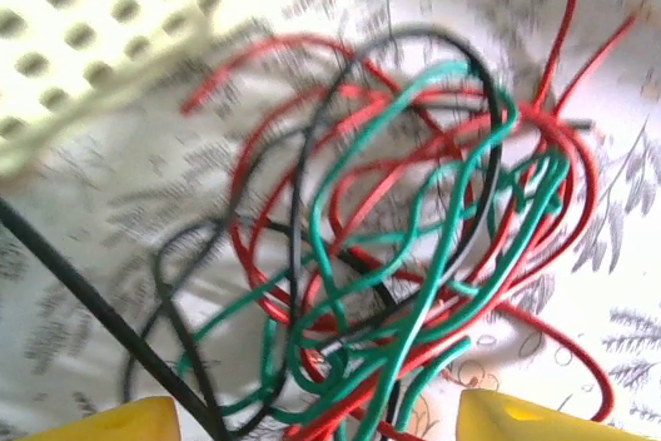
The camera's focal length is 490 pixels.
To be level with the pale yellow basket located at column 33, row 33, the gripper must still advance 0.06 m.
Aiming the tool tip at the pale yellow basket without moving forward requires 0.07 m left and 0.07 m up.
